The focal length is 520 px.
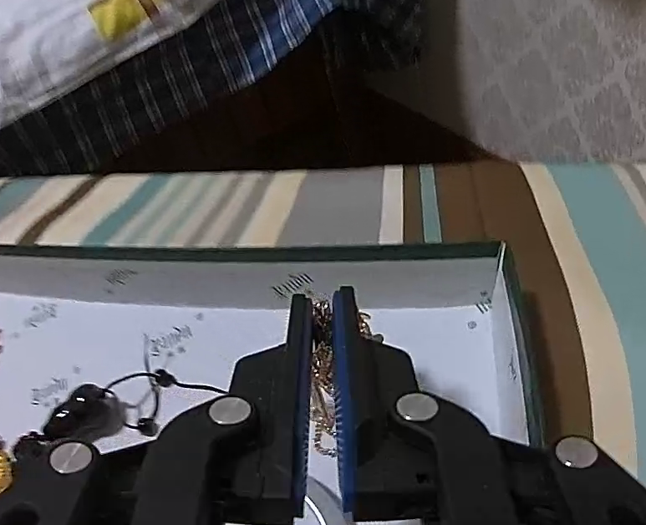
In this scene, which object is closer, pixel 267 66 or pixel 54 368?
pixel 54 368

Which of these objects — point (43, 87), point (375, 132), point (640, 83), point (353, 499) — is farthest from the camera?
point (375, 132)

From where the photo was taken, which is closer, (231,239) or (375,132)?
(231,239)

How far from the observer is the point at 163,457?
6.8cm

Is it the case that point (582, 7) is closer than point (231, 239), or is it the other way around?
point (231, 239)

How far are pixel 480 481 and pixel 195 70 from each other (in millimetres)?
626

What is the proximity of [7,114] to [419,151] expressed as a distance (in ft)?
2.422

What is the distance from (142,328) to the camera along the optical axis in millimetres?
202

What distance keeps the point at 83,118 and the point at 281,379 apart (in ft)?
1.813

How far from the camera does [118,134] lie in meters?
0.591

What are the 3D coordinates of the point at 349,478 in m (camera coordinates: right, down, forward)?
(0.004, 0.032, 0.070)

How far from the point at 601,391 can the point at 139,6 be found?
21.93 inches

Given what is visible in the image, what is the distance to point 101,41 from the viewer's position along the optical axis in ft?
1.588

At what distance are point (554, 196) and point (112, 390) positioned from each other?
22.1cm

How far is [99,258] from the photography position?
192mm

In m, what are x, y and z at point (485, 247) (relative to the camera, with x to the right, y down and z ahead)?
(0.054, -0.004, 0.166)

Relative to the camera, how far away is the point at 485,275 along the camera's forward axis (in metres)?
0.173

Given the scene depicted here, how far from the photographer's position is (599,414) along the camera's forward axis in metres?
0.151

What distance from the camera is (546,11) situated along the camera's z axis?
58.5 cm

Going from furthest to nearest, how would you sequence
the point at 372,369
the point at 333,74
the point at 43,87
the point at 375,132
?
1. the point at 375,132
2. the point at 333,74
3. the point at 43,87
4. the point at 372,369

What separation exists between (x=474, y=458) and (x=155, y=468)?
0.147 ft

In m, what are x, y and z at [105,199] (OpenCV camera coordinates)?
(-0.131, -0.035, 0.288)

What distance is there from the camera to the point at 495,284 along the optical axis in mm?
174
